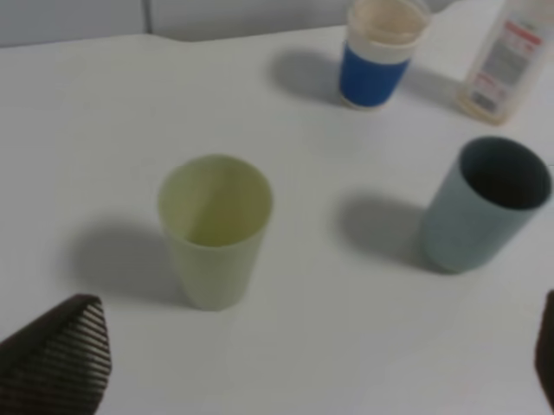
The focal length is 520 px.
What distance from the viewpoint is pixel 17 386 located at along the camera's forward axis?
3.49 inches

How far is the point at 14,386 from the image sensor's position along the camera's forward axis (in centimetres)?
8.8

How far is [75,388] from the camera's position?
109 millimetres

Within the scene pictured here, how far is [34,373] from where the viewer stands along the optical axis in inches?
3.69

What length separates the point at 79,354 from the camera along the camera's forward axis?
110mm

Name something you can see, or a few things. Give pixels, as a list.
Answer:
- yellow-green cup [214,234]
- teal cup [482,217]
